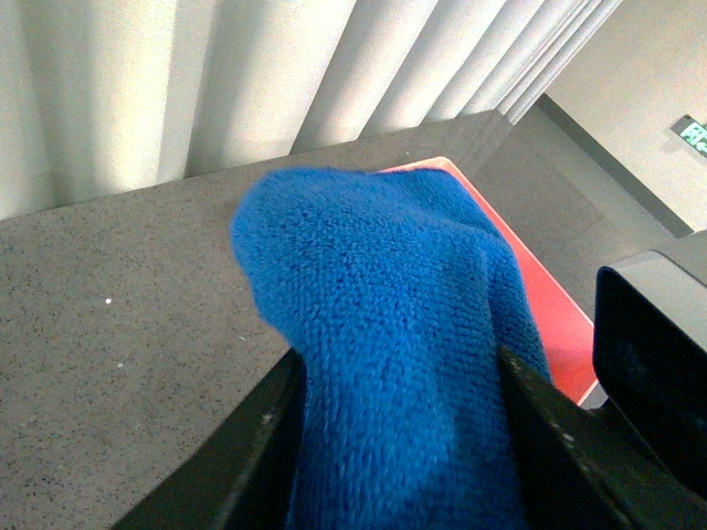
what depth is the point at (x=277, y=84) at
Approx. 50.1 cm

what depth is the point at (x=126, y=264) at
Approx. 44.3 cm

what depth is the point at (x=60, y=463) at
Approx. 32.3 cm

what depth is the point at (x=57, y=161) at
Approx. 44.4 cm

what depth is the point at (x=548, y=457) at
Approx. 7.2 cm

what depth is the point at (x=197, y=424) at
Approx. 37.9 cm

